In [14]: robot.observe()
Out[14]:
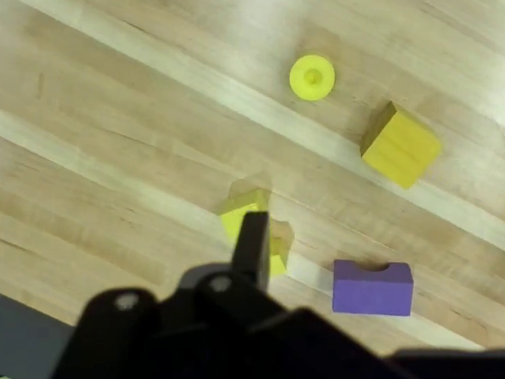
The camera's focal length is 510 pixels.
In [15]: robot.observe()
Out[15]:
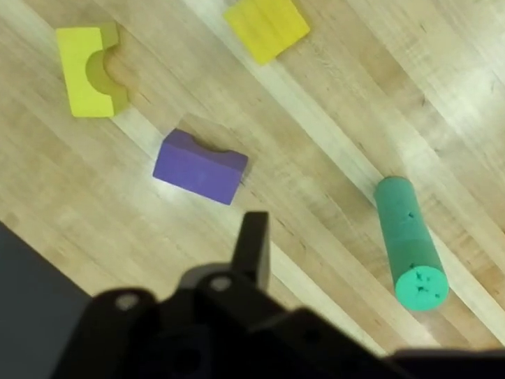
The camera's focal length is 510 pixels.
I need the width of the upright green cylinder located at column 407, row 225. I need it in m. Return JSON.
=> {"result_m": 0.04}
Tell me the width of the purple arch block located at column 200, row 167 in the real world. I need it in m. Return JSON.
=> {"result_m": 0.04}
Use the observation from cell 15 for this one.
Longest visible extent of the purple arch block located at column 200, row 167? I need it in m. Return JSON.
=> {"result_m": 0.08}
